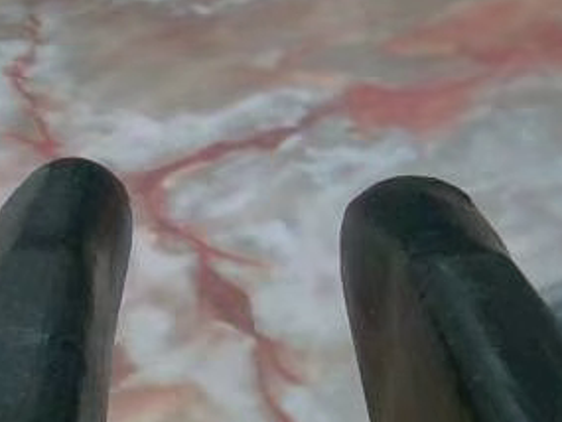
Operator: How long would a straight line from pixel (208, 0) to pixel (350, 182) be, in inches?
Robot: 9.5
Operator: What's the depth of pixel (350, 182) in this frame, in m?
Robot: 0.320
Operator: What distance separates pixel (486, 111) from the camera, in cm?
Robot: 34.2
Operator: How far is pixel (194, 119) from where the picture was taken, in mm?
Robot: 386
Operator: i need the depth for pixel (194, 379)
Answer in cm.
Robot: 25.5
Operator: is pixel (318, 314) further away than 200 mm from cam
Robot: yes
